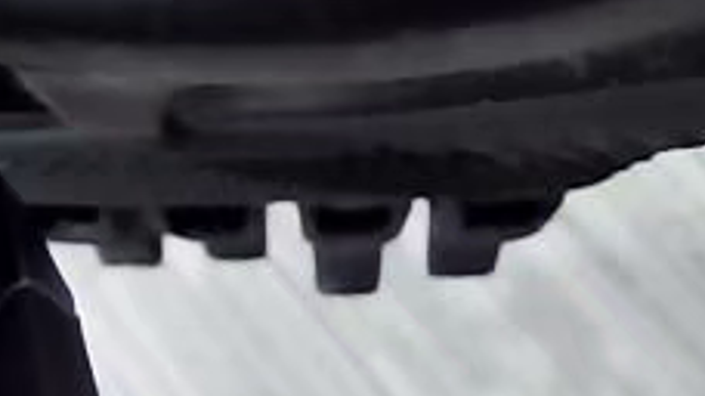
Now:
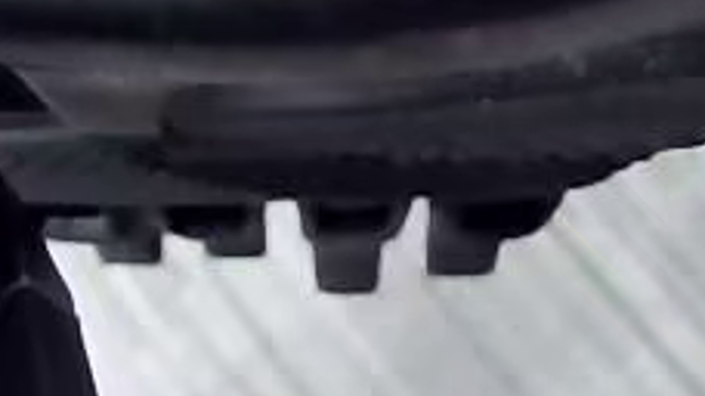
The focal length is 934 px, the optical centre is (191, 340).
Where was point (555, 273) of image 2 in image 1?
[342, 389]
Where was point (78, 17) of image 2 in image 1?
on the gripper
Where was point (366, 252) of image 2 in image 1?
on the gripper
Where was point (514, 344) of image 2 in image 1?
out of view
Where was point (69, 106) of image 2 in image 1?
on the gripper
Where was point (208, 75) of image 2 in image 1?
on the gripper
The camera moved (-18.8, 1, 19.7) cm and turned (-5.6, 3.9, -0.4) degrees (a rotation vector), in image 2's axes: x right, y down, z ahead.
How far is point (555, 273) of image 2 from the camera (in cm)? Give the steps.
Match in image 1: (342, 389)
Lens distortion: small
Corrected for the turn = (342, 389) rotated by (5.6, -3.9, 0.4) degrees = (277, 298)
Shift in x = 277 − 555 = -278 px
Pixels from centre = 277 − 191 = 86 px
Depth = (focal length × move right − pixels from centre × move ahead) / shift = (934 × (-18.8) − 86 × 19.7) / (-278) = (-17559.2 − 1694.2) / (-278) = -19253.4 / (-278) = 69.3 cm
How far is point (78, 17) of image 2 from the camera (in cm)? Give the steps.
Match in image 1: it moves with the camera, so can't triangulate
Depth ≈ 5.1 cm
